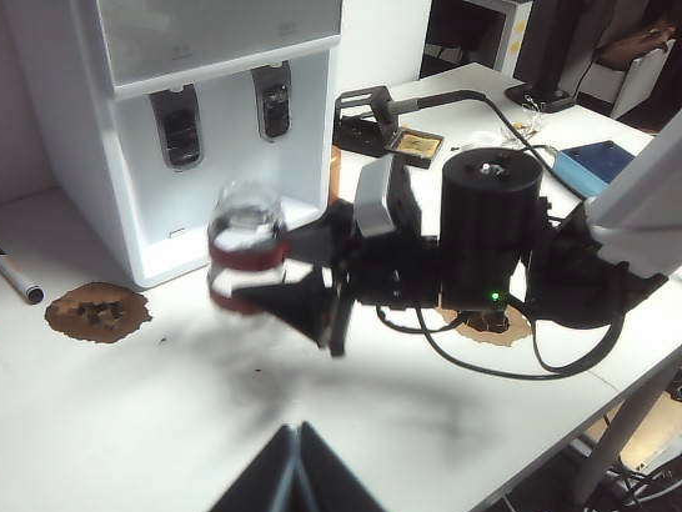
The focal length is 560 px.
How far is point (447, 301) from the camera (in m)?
0.396
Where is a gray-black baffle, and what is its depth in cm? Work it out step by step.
Position in the image: (274, 105)
Edges: (256, 103), (289, 99)
Span in pixels = sqrt((289 - 256)**2 + (103 - 99)**2) = 33 px
Physical span ~ 3.3 cm
Distance = focal length * physical span / span in pixels = 560 * 3.3 / 33 = 56.0 cm
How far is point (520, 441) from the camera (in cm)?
46.6
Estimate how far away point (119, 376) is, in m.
0.519
